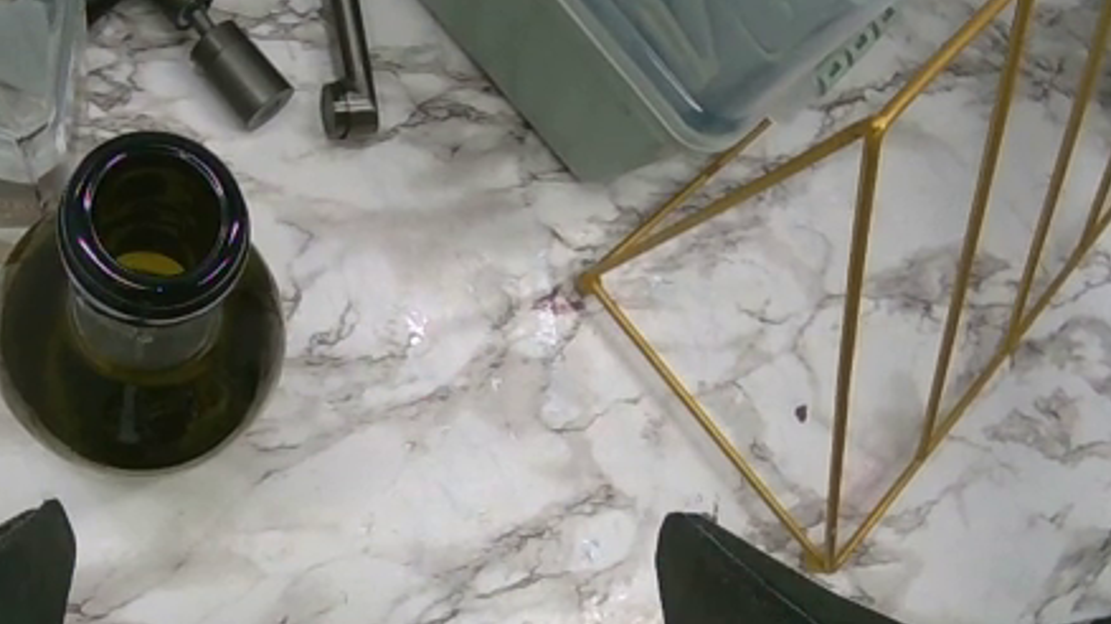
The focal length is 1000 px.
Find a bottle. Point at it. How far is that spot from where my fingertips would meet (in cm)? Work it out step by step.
Where the fingertips would meet: at (364, 534), depth ≈ 14.9 cm
Bottle: at (133, 313), depth ≈ 15.1 cm
Forward = object depth - fingertip depth = 15.1 - 14.9 = 0.2 cm
Right of the fingertips ≈ -3.5 cm
Down from the fingertips ≈ -3.3 cm
Total distance = sqrt(forward^2 + right^2 + down^2) = sqrt(0.2^2 + (-3.5)^2 + (-3.3)^2) = 4.8 cm
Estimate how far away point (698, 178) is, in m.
0.504
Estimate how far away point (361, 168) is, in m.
0.462
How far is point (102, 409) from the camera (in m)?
0.229
